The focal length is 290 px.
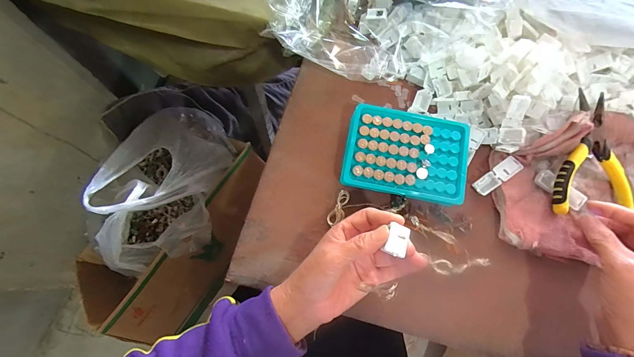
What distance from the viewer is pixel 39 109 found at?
22.71 inches

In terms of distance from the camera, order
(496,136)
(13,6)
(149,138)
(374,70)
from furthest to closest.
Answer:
(13,6), (149,138), (374,70), (496,136)

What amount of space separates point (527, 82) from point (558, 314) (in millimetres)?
258

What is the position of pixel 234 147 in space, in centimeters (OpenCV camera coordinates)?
(-20.0, -7.5, 70.7)

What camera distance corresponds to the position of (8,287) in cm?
56.5

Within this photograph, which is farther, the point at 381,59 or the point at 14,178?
the point at 14,178

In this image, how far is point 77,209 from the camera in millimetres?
661

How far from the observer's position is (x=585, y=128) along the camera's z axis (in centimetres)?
29.5

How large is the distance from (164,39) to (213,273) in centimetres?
46.6

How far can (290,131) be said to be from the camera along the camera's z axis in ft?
1.231

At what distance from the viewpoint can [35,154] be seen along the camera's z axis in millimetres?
548

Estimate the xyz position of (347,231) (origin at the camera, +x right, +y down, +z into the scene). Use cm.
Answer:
(3.0, 5.3, 29.2)

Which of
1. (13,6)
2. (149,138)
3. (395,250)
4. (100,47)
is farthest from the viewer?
(100,47)

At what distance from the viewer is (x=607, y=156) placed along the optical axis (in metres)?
0.341

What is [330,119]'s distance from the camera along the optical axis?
0.387 m

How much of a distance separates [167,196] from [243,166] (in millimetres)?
222

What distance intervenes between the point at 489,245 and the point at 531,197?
0.080 m

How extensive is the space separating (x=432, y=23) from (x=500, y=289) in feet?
1.109

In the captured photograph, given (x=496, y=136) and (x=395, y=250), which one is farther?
(x=496, y=136)

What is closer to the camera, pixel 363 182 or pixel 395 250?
pixel 395 250

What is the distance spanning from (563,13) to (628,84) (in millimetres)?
188

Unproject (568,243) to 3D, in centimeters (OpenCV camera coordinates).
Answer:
(27.9, 7.2, 32.4)

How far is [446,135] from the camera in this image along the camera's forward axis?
337 mm
